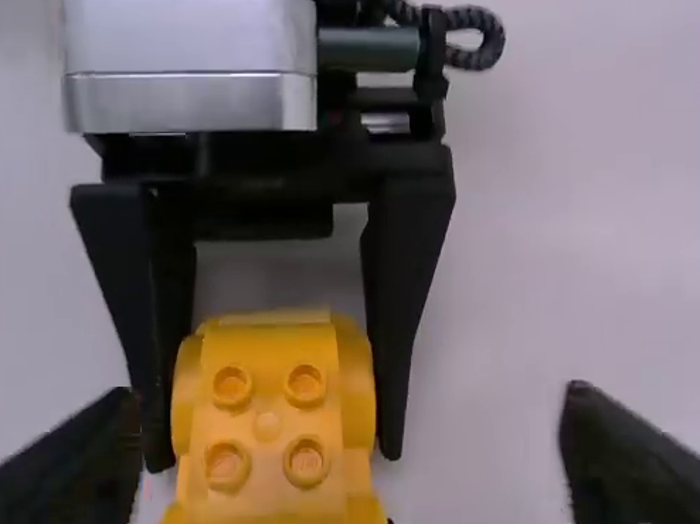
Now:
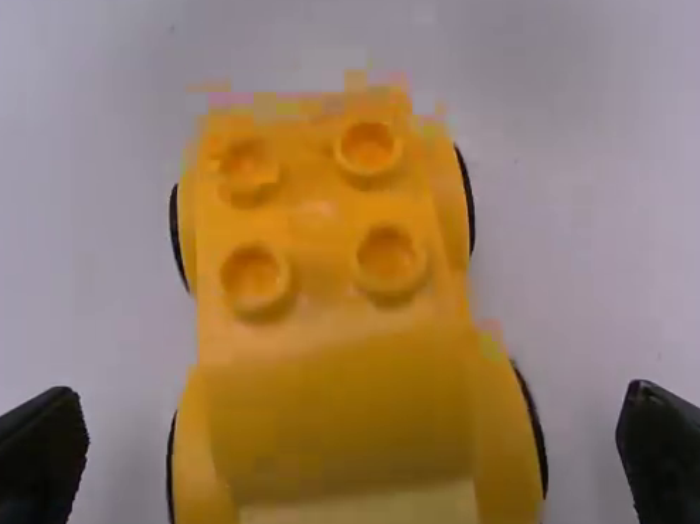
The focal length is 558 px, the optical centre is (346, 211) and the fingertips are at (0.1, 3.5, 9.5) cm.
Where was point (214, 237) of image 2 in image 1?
[204, 430]
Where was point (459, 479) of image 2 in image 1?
out of view
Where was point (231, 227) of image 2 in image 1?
[216, 425]
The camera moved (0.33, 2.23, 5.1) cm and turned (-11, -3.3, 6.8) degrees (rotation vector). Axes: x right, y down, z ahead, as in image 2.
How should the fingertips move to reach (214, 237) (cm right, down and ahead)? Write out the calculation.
Match in image 1: (204, 430)
Lens distortion: small
Corrected for the turn = (204, 430) rotated by (11, 3.3, -6.8) degrees = (264, 324)
Shift in y = 324 - 237 = 87 px
Pixels from centre = 324 - 211 = 113 px
Depth = (focal length · move down - pixels from centre · move ahead) / shift = (558 · 2.23 - 113 · 5.1) / 87 = (1244.34 - 576.3) / 87 = 668.04 / 87 = 7.7 cm
Right of the camera = (x - centre x) · depth / focal length = (214 - 346) · 7.7 / 558 = -1.8 cm
Down from the camera = (y - centre y) · depth / focal length = (237 - 211) · 7.7 / 558 = 0.4 cm
Offset = (right, down, depth) - fingertips = (-1.8, 0.4, 7.7) - (0.1, 3.5, 9.5) = (-1.9, -3.1, -1.8) cm
Would closing now pinch that exact spot? no
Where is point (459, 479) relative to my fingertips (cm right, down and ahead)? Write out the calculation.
Match in image 1: out of view, so can't triangulate
Depth ≈ 7.6 cm
Right of the camera = (x - centre x) · depth / focal length = (459 - 346) · 7.6 / 558 = 1.5 cm
Down from the camera = (y - centre y) · depth / focal length = (479 - 211) · 7.6 / 558 = 3.7 cm
Offset = (right, down, depth) - fingertips = (1.5, 3.7, 7.6) - (0.1, 3.5, 9.5) = (1.4, 0.2, -1.9) cm
Would closing now pinch that exact spot? yes
